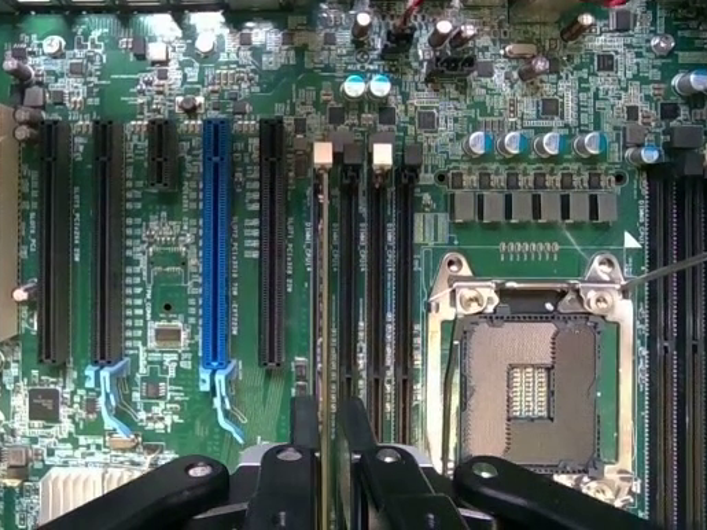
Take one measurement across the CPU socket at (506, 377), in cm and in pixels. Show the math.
Real span: about 7.6 cm
Edges: (427, 377), (633, 379)
Span in the image = sqrt((633 - 427)^2 + (379 - 377)^2) = 206 px
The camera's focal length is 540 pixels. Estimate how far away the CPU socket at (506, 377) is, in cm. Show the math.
Depth = focal length * real span / span in the image = 540 * 7.6 / 206 = 19.9 cm
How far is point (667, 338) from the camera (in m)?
0.197
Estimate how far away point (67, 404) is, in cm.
20.4
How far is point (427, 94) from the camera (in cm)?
20.3
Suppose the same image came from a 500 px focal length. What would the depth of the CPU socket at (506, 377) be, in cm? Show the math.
Depth = focal length * real span / span in the image = 500 * 7.6 / 206 = 18.4 cm
